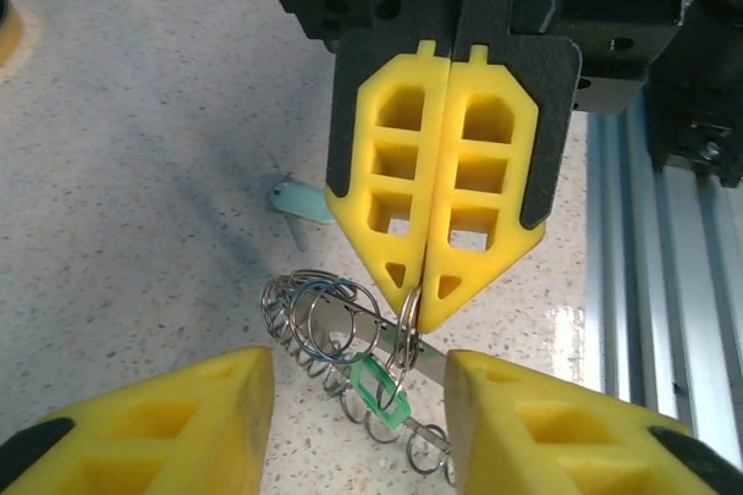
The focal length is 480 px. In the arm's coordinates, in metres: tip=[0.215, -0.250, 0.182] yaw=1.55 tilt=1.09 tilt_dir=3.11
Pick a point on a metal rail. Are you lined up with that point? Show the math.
Metal rail: at (658, 275)
Spot straight below the gripper: (352, 473)
Gap right in the image ≈ 0.190 m
Gap up in the image ≈ 0.109 m
Image right, in the arm's axes = (cos(yaw), sin(yaw)) = (cos(1.55), sin(1.55)) = (0.021, 1.000)
Image up, in the arm's axes = (-sin(yaw), cos(yaw)) = (-1.000, 0.021)
Move = gap right × image right + gap up × image up = 0.190 × (0.021, 1.000) + 0.109 × (-1.000, 0.021) = (-0.105, 0.192) m
Goal = tip + move = (0.215, -0.250) + (-0.105, 0.192) = (0.110, -0.058) m
Length of the move = √((-0.105)² + 0.192²) = 0.219 m
Lined up (within 0.02 m)? 0.219 ≥ 0.02, so no
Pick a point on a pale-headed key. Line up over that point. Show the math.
Pale-headed key: at (297, 202)
Spot straight below the gripper: (352, 473)
Gap right in the image ≈ -0.038 m
Gap up in the image ≈ 0.156 m
Image right, in the arm's axes = (cos(yaw), sin(yaw)) = (cos(1.55), sin(1.55)) = (0.021, 1.000)
Image up, in the arm's axes = (-sin(yaw), cos(yaw)) = (-1.000, 0.021)
Move = gap right × image right + gap up × image up = -0.038 × (0.021, 1.000) + 0.156 × (-1.000, 0.021) = (-0.157, -0.035) m
Goal = tip + move = (0.215, -0.250) + (-0.157, -0.035) = (0.058, -0.285) m
Length of the move = √((-0.157)² + (-0.035)²) = 0.161 m
Lined up before the move (within 0.02 m)? 0.161 ≥ 0.02, so no
